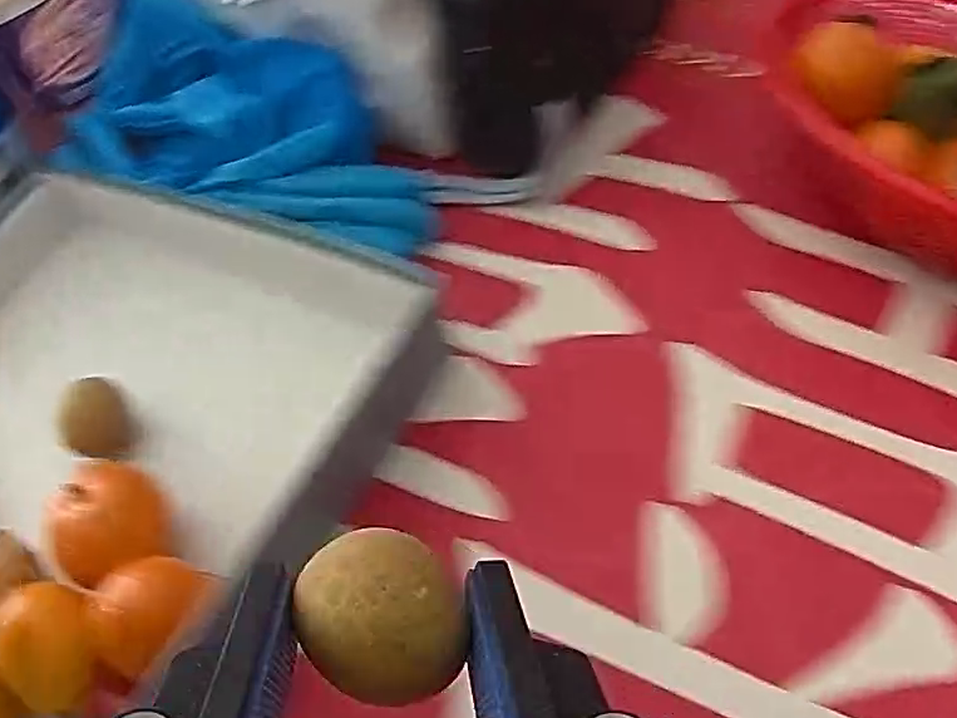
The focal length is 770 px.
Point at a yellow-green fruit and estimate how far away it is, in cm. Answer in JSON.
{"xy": [383, 629], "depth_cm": 10.6}
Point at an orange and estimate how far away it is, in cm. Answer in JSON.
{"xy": [42, 635], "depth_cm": 18.3}
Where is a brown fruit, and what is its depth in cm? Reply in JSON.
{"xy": [97, 426], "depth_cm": 23.5}
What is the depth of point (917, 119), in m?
0.20
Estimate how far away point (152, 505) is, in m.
0.21
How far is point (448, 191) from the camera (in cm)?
28.8
